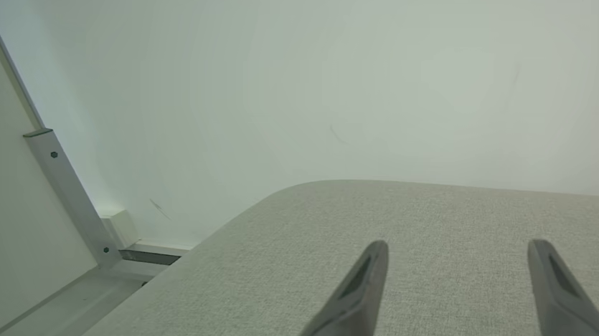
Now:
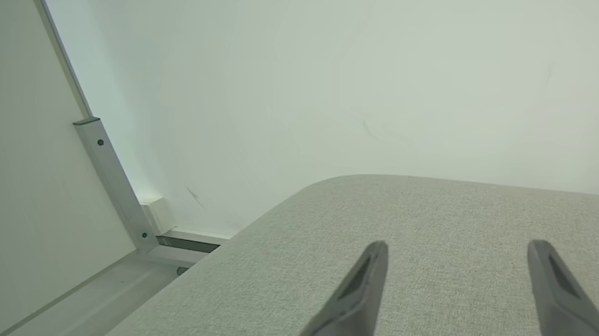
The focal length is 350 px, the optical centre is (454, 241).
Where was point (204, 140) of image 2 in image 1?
[165, 148]
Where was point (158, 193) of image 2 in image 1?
[119, 206]
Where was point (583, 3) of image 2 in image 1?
[546, 1]
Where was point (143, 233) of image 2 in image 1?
[105, 248]
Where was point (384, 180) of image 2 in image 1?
[350, 185]
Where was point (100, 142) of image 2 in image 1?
[54, 154]
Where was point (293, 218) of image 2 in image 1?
[252, 229]
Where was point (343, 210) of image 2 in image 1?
[306, 218]
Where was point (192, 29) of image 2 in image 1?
[147, 33]
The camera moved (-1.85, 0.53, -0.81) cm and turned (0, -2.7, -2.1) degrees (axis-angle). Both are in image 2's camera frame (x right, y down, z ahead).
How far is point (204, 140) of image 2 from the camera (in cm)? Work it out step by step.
Match in image 1: (165, 148)
Lens distortion: too large to triangulate
Estimated depth ≈ 75.6 cm
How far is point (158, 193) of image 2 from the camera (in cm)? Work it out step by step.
Match in image 1: (119, 206)
Lens distortion: too large to triangulate
Estimated depth ≈ 85.6 cm
